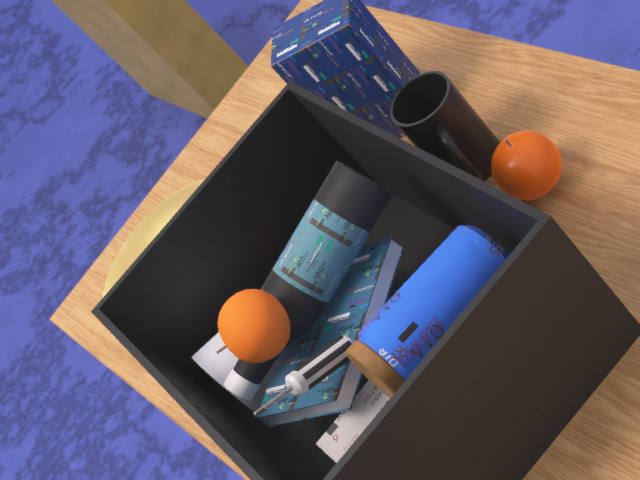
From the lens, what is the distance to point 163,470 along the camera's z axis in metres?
2.41

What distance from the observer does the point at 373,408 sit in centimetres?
111.0

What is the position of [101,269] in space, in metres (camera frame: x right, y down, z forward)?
(-0.273, 0.037, 1.617)

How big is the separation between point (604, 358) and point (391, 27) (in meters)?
0.61

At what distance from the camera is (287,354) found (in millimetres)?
1209

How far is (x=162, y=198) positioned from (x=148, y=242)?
0.08m

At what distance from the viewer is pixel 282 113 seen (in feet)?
4.23

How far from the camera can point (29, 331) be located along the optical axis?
2.94m

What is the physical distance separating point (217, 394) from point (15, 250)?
1.95 meters

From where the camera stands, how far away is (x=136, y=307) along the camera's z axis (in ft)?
4.21

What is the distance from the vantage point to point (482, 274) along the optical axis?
3.505 feet

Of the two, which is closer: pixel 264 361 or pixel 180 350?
pixel 264 361

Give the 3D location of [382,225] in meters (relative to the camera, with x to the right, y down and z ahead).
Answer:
(0.065, -0.015, 1.346)

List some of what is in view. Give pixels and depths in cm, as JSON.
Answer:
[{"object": "mug", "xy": [446, 125], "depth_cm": 124.4}, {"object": "jar", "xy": [425, 308], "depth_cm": 106.1}]

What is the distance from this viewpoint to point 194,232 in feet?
4.22

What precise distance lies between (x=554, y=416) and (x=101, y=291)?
0.70 metres

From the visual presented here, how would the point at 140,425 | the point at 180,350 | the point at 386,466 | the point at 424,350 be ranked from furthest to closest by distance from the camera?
1. the point at 140,425
2. the point at 180,350
3. the point at 424,350
4. the point at 386,466

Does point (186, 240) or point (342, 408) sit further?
point (186, 240)
